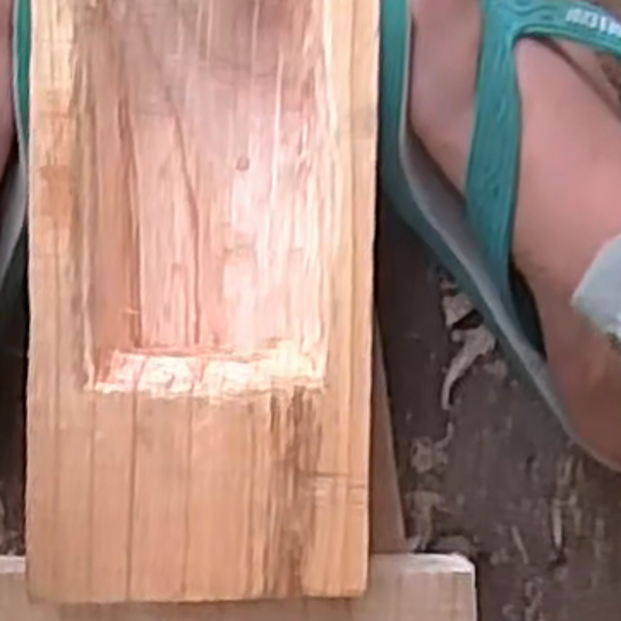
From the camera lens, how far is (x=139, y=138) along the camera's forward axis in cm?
43.3

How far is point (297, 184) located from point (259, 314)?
5.0 cm

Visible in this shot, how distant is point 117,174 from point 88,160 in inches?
0.80

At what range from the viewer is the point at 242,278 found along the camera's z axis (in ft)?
1.44

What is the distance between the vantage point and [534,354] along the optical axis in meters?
0.49

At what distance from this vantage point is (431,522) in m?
0.52

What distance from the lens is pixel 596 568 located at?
540mm

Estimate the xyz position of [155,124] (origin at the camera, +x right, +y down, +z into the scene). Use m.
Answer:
(-0.057, -0.069, 0.433)

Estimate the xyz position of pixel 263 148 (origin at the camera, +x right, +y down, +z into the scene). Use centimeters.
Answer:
(-1.8, -6.0, 43.6)

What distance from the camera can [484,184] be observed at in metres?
0.43

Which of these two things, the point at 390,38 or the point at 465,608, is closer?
the point at 390,38

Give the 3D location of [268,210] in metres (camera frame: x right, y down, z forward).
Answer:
(-0.016, -0.037, 0.438)

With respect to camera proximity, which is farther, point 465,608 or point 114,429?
point 465,608

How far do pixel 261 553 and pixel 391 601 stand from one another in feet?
0.22

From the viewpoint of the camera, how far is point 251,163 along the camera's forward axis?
43.7cm

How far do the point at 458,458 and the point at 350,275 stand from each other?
150mm

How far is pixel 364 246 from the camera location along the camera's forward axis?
40.4 cm

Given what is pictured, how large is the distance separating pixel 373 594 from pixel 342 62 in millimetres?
195

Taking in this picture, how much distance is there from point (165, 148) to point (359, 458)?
0.13 meters

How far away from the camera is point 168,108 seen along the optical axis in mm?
433
